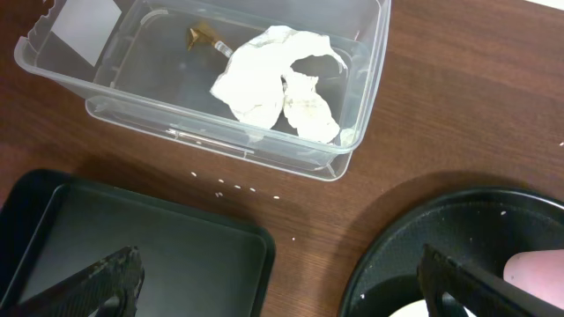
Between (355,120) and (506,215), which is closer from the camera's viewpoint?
(355,120)

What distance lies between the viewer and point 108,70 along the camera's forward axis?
0.361 metres

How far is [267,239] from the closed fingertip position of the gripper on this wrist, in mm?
227

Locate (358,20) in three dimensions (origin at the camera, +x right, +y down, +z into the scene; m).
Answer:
(0.089, -0.163, 0.335)

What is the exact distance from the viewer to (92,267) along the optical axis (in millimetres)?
76

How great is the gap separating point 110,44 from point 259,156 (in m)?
0.241

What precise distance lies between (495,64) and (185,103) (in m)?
0.415

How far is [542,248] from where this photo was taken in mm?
317

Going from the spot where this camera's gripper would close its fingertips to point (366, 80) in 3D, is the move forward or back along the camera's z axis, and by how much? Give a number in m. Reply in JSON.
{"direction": "forward", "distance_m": 0.174}

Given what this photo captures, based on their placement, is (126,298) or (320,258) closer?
(126,298)

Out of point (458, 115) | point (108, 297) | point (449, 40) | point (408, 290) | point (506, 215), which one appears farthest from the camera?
point (449, 40)

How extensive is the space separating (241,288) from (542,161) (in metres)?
0.390

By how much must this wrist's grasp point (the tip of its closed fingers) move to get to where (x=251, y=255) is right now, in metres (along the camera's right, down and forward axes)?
(-0.033, 0.072, 0.217)

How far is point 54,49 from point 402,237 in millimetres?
415

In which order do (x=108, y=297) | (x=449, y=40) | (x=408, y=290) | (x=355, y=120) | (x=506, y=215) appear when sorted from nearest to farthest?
(x=108, y=297) → (x=355, y=120) → (x=408, y=290) → (x=506, y=215) → (x=449, y=40)

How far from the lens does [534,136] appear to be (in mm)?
357

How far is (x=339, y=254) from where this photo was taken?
31.5cm

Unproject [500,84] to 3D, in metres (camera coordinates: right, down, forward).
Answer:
(0.290, -0.099, 0.376)

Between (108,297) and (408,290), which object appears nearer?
(108,297)

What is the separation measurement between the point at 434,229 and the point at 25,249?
0.451m

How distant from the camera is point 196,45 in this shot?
0.379 m

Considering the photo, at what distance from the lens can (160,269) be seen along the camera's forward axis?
0.306 meters

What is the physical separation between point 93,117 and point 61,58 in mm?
78

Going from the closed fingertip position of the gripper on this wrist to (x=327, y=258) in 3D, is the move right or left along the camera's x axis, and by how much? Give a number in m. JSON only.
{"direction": "right", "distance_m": 0.050}

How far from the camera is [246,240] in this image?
0.316m

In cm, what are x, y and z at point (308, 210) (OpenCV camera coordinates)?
(3.0, 5.8, 32.7)

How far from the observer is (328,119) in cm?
32.4
